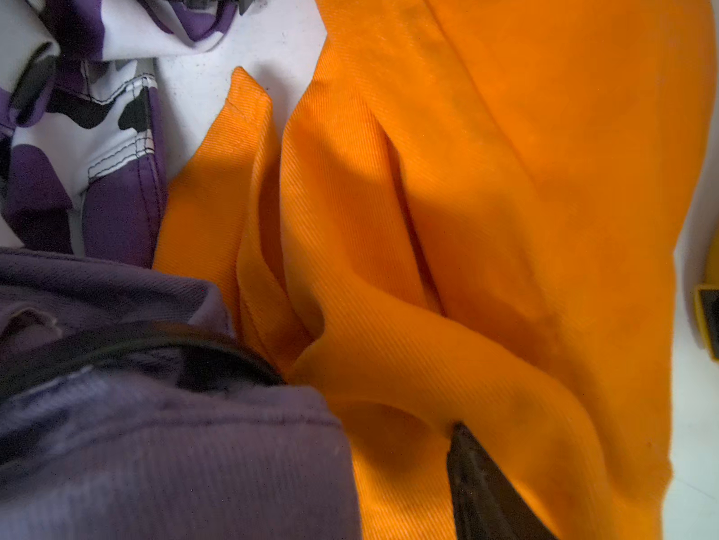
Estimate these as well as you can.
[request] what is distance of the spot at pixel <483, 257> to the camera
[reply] Roughly 11.3 cm.
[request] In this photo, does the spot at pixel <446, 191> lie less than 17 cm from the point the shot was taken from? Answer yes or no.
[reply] Yes.
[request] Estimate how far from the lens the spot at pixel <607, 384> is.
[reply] That's 9.9 cm.
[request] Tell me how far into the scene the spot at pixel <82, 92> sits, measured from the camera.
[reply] Somewhere near 17.7 cm.
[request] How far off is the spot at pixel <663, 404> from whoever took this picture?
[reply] Looks like 10.2 cm.
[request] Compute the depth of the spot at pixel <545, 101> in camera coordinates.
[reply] That's 11.7 cm.
